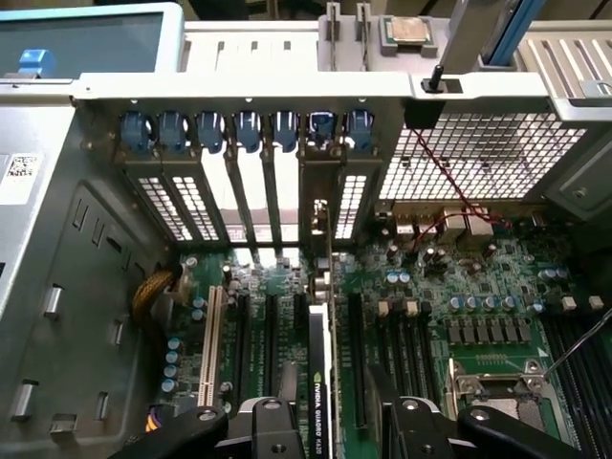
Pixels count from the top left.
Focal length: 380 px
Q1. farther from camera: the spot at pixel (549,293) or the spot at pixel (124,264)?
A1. spot at pixel (549,293)

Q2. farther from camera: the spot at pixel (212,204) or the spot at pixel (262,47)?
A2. spot at pixel (262,47)

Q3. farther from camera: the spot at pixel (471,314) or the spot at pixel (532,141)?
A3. spot at pixel (471,314)

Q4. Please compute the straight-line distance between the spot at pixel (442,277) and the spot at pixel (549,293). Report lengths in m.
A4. 0.083

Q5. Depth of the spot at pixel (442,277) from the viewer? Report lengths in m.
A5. 0.294

